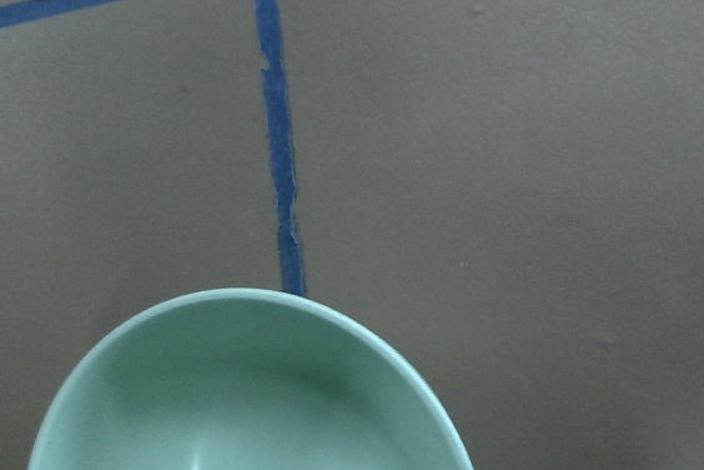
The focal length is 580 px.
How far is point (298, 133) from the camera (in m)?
0.222
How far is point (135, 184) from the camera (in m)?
0.234
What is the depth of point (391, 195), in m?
0.214
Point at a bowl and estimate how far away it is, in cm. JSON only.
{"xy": [235, 413], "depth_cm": 20.4}
